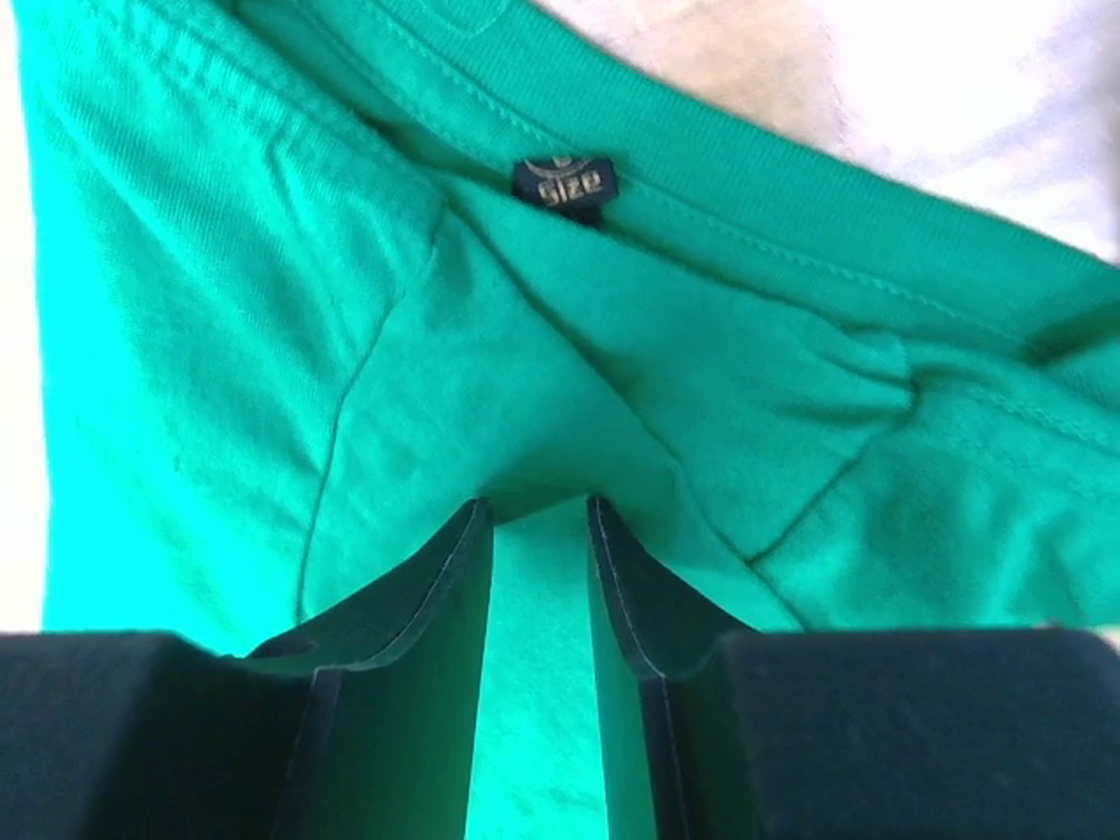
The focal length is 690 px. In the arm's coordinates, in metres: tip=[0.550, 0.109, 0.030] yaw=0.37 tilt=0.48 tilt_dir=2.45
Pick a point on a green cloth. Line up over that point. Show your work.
Green cloth: at (833, 380)
Going straight down, the gripper lands at: (536, 514)
Gap right in the image ≈ 0.055 m
Gap up in the image ≈ 0.038 m
Image right, in the arm's axes = (cos(yaw), sin(yaw)) = (cos(0.37), sin(0.37)) = (0.932, 0.362)
Image up, in the arm's axes = (-sin(yaw), cos(yaw)) = (-0.362, 0.932)
Move = gap right × image right + gap up × image up = 0.055 × (0.932, 0.362) + 0.038 × (-0.362, 0.932) = (0.038, 0.055) m
Goal = tip + move = (0.550, 0.109) + (0.038, 0.055) = (0.588, 0.164) m
Distance to move = √(0.038² + 0.055²) = 0.067 m
Lined up before the move (within 0.02 m)? 0.067 ≥ 0.02, so no
